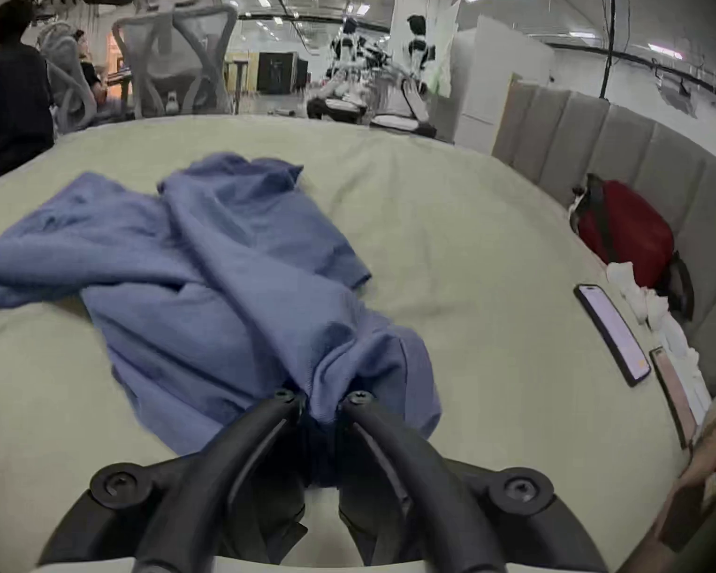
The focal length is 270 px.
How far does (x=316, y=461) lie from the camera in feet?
0.304

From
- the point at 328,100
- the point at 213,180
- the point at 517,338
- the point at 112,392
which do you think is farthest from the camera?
the point at 328,100

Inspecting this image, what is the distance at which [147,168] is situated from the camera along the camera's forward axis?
329mm

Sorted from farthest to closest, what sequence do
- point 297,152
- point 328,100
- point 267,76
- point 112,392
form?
1. point 267,76
2. point 328,100
3. point 297,152
4. point 112,392

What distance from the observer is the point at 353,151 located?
20.88 inches

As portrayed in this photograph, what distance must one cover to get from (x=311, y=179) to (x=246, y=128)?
40.3cm

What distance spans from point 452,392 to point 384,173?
0.395m

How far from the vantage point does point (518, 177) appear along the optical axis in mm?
729

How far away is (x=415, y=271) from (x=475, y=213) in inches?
8.86

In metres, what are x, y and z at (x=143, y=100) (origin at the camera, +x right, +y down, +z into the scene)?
(-0.907, -0.792, 0.691)

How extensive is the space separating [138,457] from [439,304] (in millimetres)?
239

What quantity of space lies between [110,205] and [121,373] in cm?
18.7

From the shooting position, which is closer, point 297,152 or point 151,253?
point 151,253

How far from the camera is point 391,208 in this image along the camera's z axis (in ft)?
1.132

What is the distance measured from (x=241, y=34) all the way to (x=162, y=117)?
7.104 m

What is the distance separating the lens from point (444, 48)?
7.393ft

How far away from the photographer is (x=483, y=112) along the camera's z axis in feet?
7.538

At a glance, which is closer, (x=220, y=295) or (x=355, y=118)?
(x=220, y=295)

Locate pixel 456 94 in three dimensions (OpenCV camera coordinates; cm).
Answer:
(119.8, -214.0, 240.8)

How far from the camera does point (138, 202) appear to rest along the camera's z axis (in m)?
0.186

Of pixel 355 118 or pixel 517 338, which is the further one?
pixel 355 118

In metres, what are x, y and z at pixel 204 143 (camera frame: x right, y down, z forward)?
(-0.329, -0.308, 0.456)

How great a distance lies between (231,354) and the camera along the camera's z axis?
11.9 centimetres
